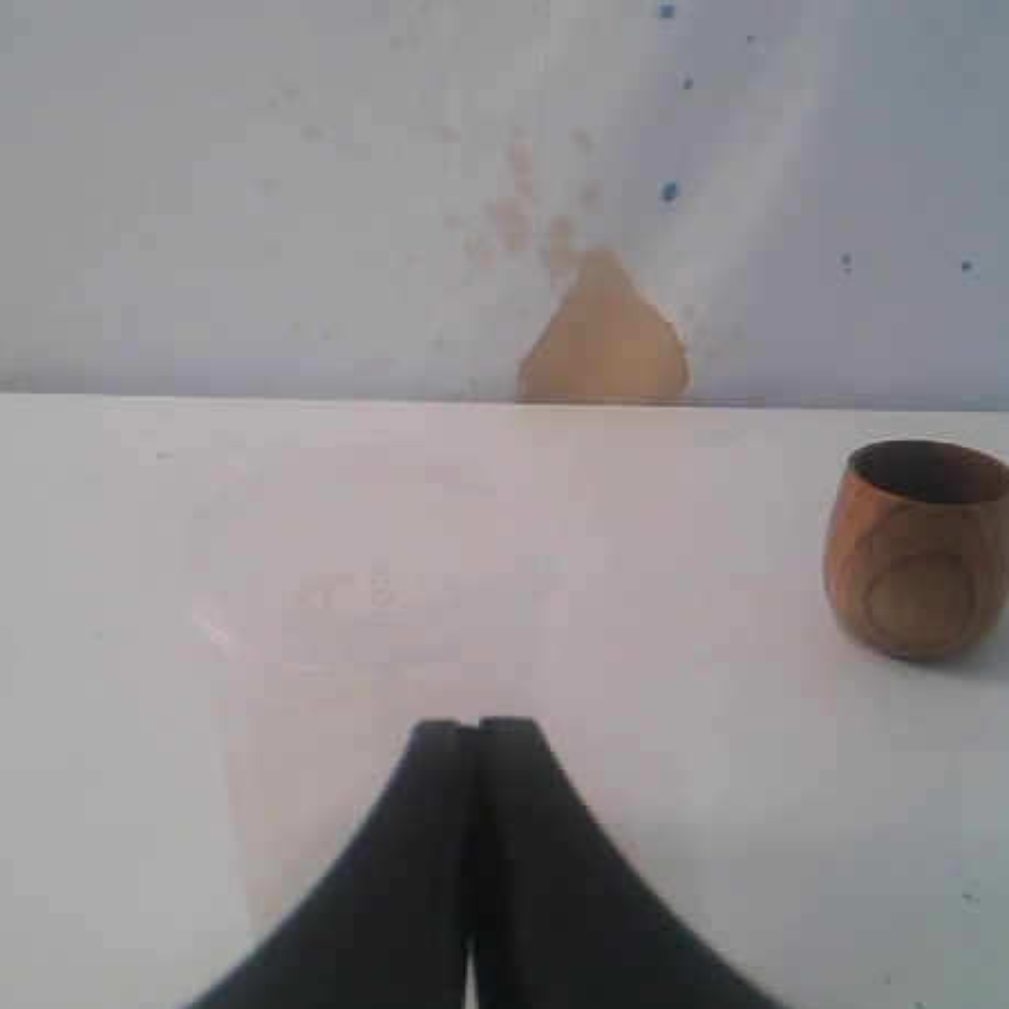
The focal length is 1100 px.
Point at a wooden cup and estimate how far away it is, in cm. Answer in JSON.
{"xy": [925, 549], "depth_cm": 43.8}
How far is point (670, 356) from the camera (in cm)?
78.0
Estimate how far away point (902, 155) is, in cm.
71.0
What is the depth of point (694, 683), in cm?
46.3
